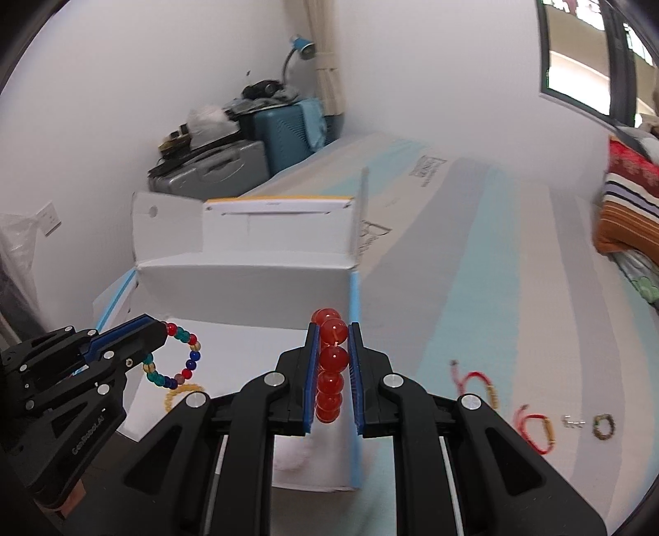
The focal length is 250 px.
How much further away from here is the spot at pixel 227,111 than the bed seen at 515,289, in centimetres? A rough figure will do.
about 41 centimeters

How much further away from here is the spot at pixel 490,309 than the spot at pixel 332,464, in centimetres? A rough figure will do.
about 16 centimeters

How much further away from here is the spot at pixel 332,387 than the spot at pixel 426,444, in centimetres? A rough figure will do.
about 6 centimeters

